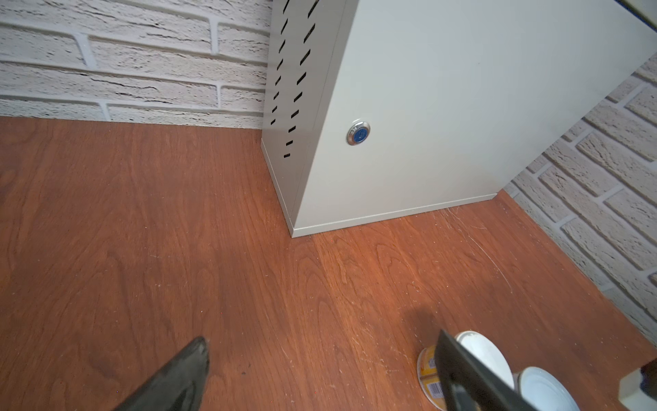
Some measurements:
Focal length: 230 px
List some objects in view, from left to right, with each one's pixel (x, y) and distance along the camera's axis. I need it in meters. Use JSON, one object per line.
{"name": "white metal cabinet", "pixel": [375, 110], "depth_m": 0.231}
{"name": "can with white lid", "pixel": [481, 347], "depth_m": 0.248}

